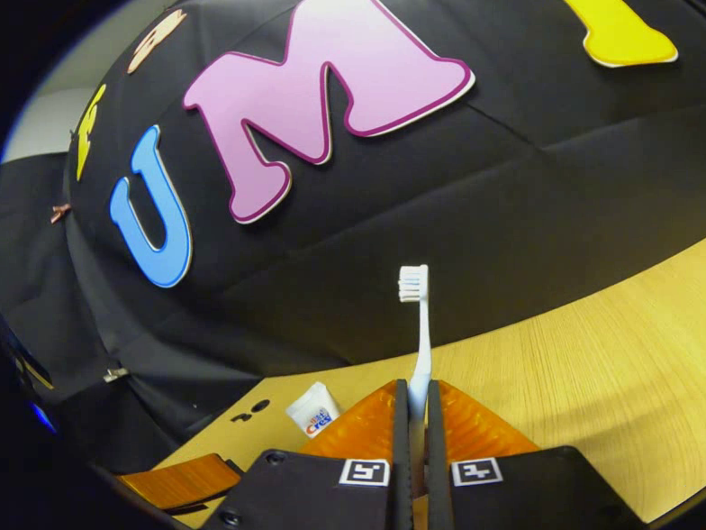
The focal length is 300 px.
Tell me: the spot at column 545, row 424 or the spot at column 230, row 159, which is nearer the camera?
Should be the spot at column 545, row 424.

Need the farther of the spot at column 638, row 342 and the spot at column 456, row 378 from the camera.
The spot at column 456, row 378 is farther.

Depth to the spot at column 194, row 164, please.
Maybe 14.7 inches.

